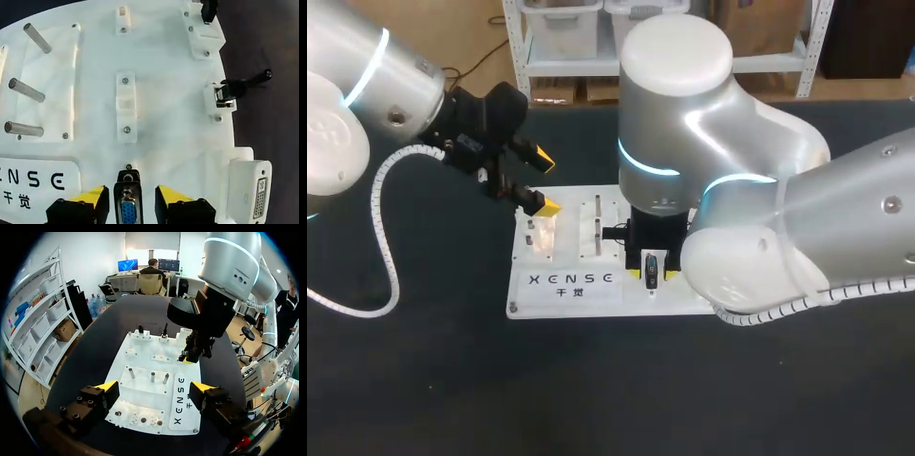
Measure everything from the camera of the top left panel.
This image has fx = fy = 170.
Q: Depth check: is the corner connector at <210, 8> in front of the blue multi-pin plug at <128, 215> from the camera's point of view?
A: no
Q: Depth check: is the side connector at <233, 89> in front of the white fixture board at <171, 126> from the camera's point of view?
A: yes
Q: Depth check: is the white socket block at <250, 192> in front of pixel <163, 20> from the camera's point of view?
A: yes
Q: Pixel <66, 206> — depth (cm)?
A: 6.9 cm
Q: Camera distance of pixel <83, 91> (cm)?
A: 13.3 cm
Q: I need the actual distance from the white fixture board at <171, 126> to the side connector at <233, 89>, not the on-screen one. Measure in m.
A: 0.058 m
